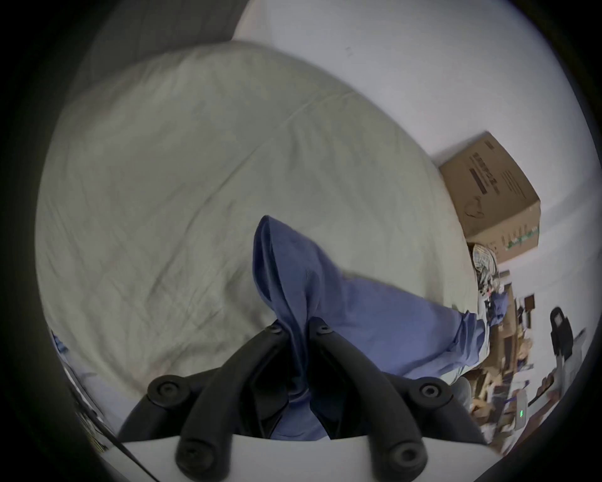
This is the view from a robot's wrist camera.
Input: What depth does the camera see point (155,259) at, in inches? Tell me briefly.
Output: About 4.9 inches.
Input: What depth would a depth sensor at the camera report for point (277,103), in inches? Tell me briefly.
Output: 11.2 inches from the camera.
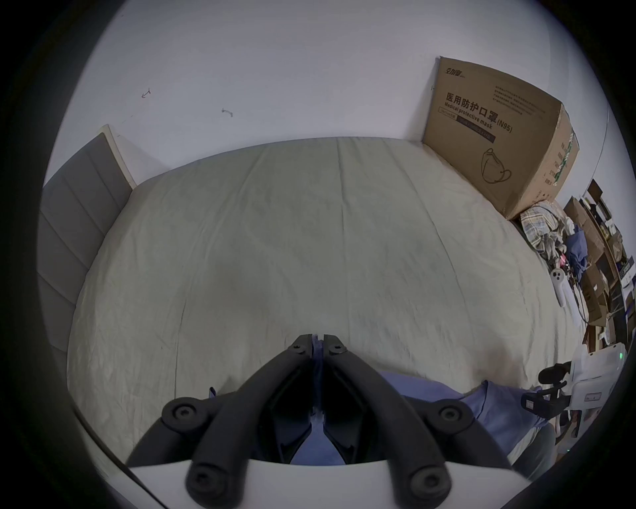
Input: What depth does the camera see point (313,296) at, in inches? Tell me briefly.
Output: About 11.2 inches.
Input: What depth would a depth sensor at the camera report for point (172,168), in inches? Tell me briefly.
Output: 25.1 inches from the camera.
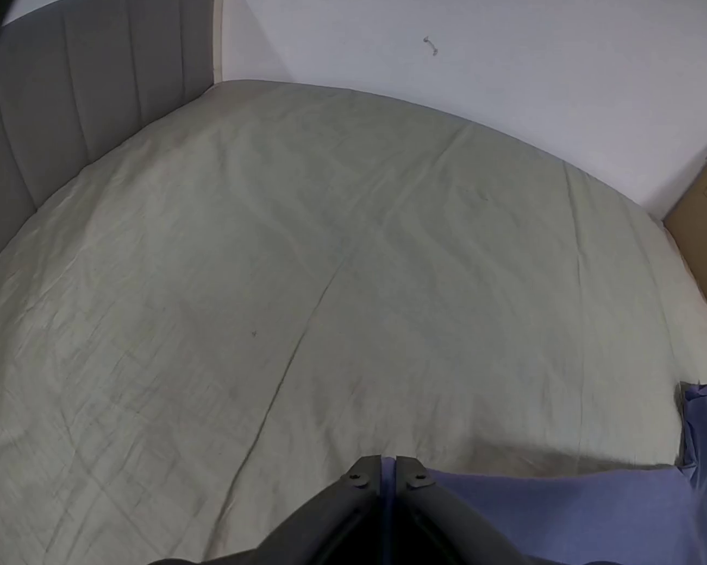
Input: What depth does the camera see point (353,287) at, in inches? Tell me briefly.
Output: About 11.3 inches.
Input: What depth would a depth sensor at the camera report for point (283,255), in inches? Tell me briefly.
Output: 12.0 inches from the camera.
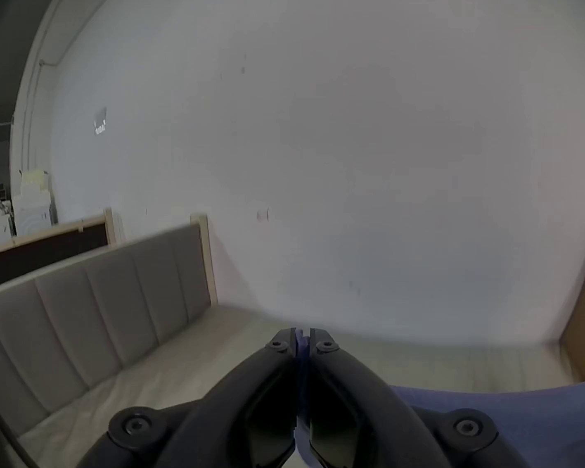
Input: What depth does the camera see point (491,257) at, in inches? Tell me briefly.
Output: About 21.2 inches.
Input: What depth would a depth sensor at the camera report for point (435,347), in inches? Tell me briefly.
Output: 24.3 inches from the camera.
